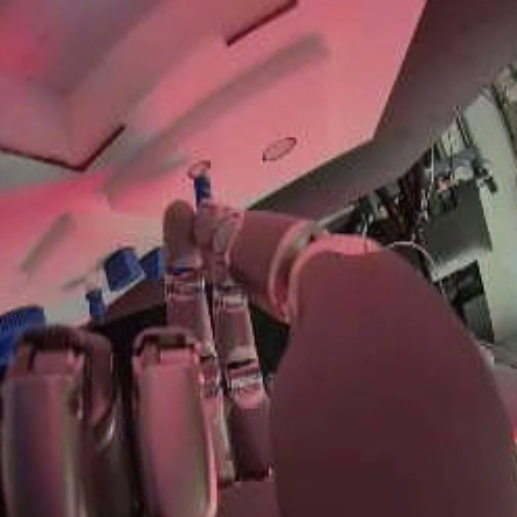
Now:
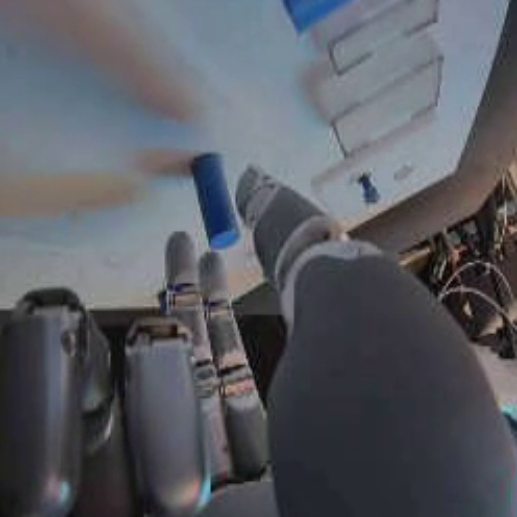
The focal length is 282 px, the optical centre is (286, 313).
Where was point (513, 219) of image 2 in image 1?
[441, 179]
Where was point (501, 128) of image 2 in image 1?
[442, 83]
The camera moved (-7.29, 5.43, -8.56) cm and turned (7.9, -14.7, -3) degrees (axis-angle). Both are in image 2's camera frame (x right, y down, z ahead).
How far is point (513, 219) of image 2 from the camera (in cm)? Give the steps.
Same point in image 1: (441, 179)
Lens distortion: too large to triangulate
Depth by eye ≈ 127.5 cm
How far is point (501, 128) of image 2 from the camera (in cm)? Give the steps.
Same point in image 1: (442, 83)
Lens distortion: too large to triangulate
Depth by eye ≈ 24.2 cm
